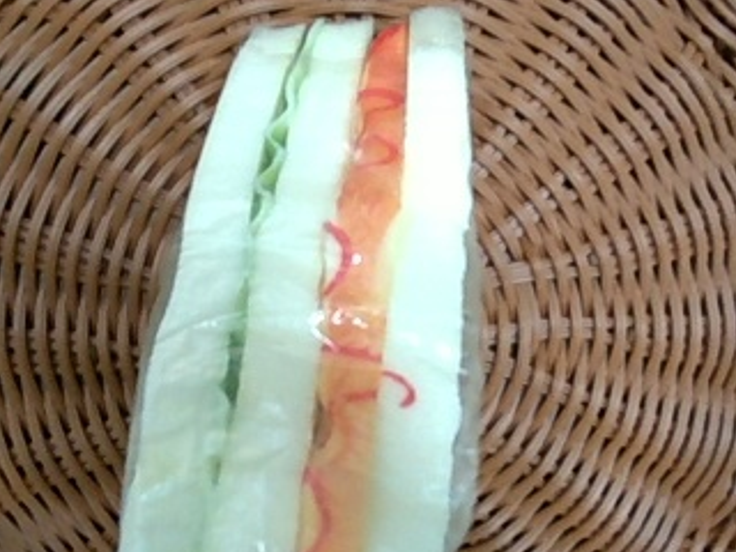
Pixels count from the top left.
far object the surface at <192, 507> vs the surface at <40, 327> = The surface at <40, 327>.
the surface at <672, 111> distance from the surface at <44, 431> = 16.9 cm.
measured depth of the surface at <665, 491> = 22.6 cm.
